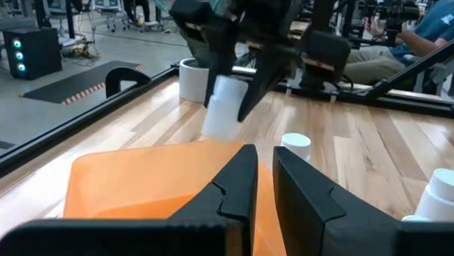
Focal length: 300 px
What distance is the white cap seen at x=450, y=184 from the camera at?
29.6 cm
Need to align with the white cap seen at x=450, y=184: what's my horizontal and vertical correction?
Right by 20.2 cm, down by 11.5 cm
